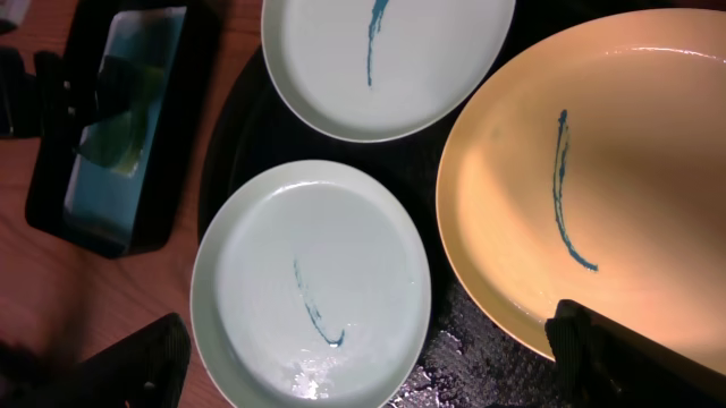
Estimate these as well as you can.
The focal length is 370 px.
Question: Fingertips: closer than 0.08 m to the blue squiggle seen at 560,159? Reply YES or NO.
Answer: NO

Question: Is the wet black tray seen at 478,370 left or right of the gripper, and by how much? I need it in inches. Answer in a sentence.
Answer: The arm's lateral step to align the jaws with the wet black tray seen at 478,370 is 2.9 in to the right.

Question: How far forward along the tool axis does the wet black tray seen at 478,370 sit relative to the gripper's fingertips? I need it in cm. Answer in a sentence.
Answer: In the pointing direction, the distance still to close between the jaws and the wet black tray seen at 478,370 is 9.2 cm.

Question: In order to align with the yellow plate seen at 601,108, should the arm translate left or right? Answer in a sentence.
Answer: Relative to the gripper, the yellow plate seen at 601,108 is on the right.

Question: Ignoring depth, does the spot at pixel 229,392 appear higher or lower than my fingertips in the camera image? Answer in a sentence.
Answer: In the camera image, the spot at pixel 229,392 appears lower than the fingertips.

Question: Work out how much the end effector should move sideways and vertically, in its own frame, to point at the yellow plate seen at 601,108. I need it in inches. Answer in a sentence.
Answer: In the end effector's frame, pointing the fingers straight at the yellow plate seen at 601,108 calls for a shift of 5.2 in to the right and 1.4 in up.

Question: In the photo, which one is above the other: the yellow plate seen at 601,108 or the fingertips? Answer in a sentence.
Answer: The yellow plate seen at 601,108 appears above the fingertips in the photo.

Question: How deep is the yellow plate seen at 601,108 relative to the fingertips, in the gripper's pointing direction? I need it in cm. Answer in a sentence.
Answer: The along-axis distance from the fingertips to the yellow plate seen at 601,108 works out to 13.4 cm.

